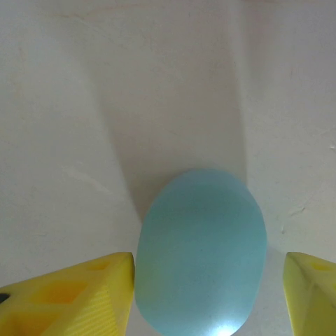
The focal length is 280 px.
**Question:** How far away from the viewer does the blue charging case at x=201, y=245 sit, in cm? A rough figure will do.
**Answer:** The blue charging case at x=201, y=245 sits about 8 centimeters away.

